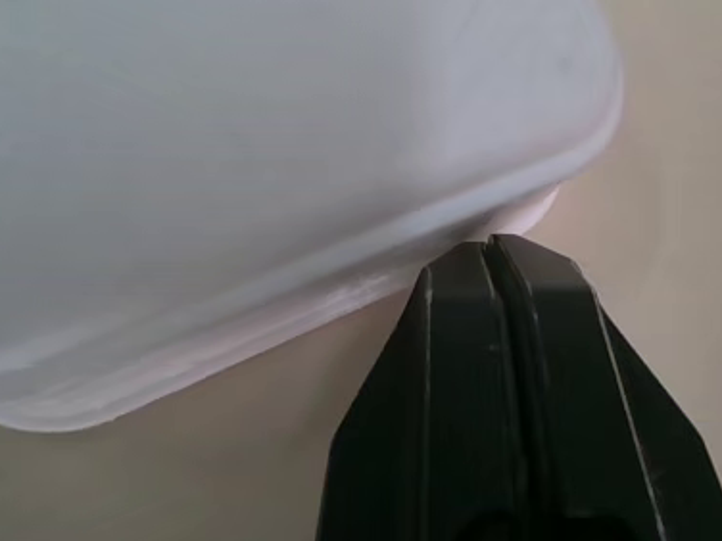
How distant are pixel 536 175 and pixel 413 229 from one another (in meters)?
0.016

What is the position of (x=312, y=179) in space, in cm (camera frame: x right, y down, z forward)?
(-0.5, -1.0, 8.0)

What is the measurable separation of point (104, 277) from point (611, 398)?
4.9cm

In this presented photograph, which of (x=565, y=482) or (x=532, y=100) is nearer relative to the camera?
(x=565, y=482)

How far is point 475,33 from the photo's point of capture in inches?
3.38

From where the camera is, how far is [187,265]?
0.254ft

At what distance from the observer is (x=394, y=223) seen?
0.081 meters

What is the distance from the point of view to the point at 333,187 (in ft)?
0.262

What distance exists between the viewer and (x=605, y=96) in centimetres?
8.9

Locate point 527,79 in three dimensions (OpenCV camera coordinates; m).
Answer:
(0.019, -0.022, 0.086)

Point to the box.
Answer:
[185, 37]

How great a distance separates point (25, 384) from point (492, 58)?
6.0cm

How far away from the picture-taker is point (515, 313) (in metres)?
0.070

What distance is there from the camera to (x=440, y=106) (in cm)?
8.3

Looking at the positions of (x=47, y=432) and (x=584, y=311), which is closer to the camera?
(x=584, y=311)

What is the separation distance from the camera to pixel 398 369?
0.068 metres

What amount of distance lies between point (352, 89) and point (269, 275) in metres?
0.022
